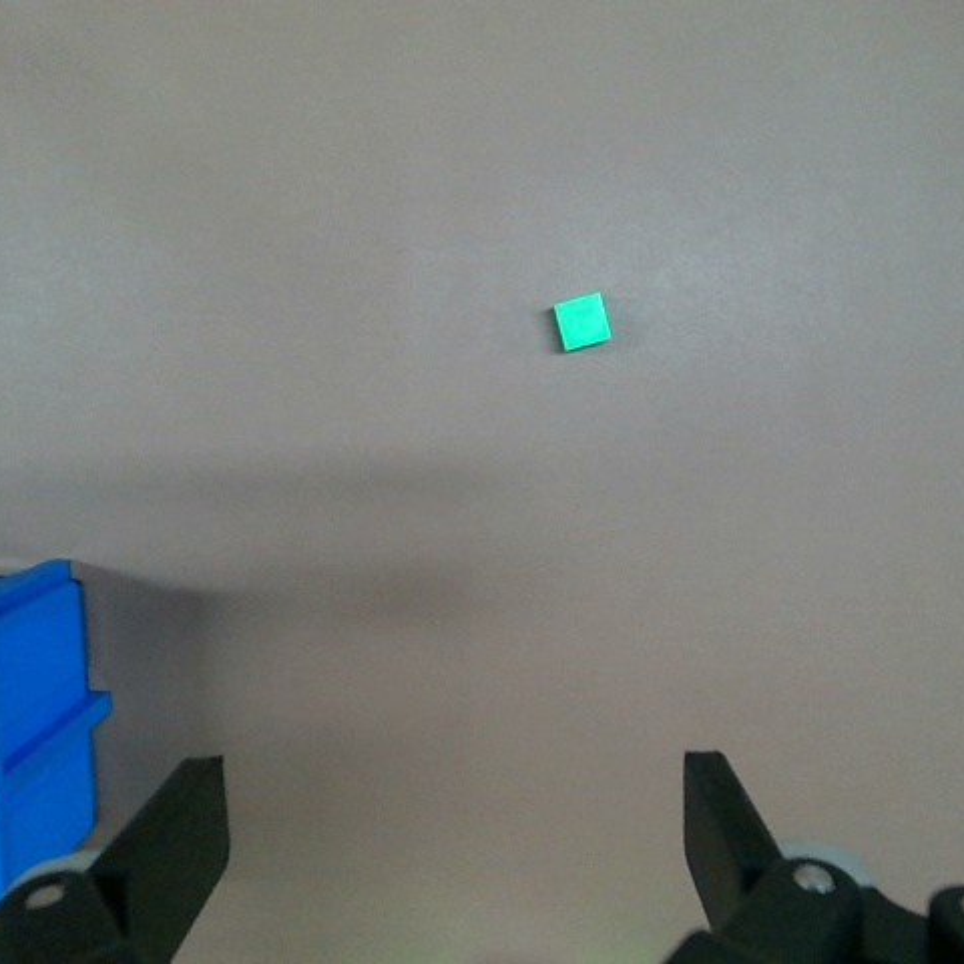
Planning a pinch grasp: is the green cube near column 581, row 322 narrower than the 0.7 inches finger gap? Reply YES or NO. NO
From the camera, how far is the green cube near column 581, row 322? 0.573 metres
